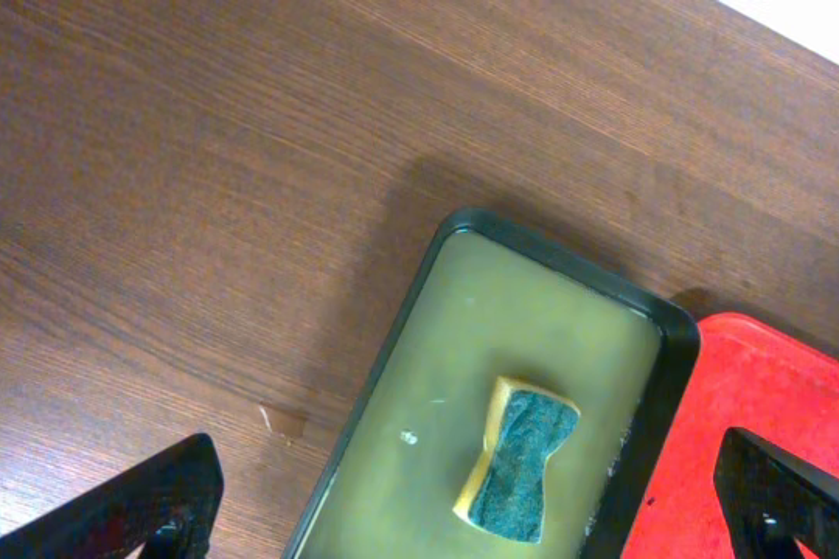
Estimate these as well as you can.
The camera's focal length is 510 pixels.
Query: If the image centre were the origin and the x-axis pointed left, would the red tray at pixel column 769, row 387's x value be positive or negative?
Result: negative
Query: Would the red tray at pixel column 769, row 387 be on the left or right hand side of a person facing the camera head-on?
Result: left
